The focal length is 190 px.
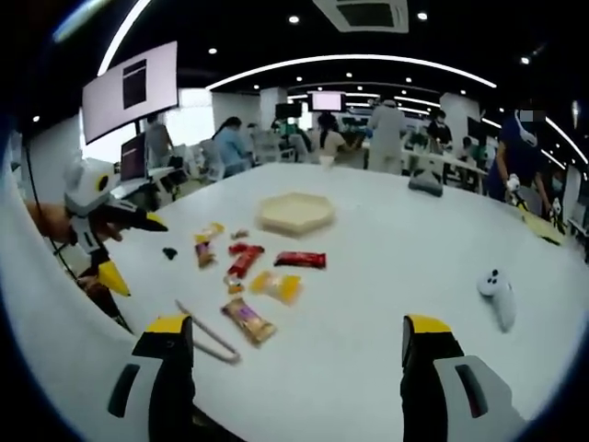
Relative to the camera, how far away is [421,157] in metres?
2.189

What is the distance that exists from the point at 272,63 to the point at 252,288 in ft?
15.613

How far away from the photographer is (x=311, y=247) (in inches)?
15.93

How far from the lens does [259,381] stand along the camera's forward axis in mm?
167

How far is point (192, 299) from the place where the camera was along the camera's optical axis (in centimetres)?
27.4

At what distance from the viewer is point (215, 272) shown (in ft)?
1.106

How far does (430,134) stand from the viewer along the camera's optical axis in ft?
9.288

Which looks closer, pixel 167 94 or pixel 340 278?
pixel 340 278

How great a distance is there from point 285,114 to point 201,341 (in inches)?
165.94

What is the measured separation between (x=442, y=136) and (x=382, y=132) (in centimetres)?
208.8

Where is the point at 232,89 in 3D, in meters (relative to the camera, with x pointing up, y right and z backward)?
(4.302, -2.047, -4.678)

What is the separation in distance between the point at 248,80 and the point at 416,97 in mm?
5229

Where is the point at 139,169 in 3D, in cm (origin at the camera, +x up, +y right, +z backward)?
(27.6, -75.0, -66.2)

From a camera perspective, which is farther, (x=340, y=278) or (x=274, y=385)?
(x=340, y=278)

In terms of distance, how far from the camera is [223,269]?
0.344 m

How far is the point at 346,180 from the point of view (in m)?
0.857

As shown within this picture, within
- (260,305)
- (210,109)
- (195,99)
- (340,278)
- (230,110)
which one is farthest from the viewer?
(230,110)

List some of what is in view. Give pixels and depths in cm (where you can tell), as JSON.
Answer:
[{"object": "brown-gold bar", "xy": [248, 319], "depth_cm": 23.0}, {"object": "yellow packet", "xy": [276, 286], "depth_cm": 28.5}, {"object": "white game controller", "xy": [499, 296]}, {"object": "red bar", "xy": [299, 260], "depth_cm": 34.9}, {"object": "dark case", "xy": [426, 182], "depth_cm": 69.8}, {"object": "cream hexagonal container", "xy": [295, 213], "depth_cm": 53.7}]
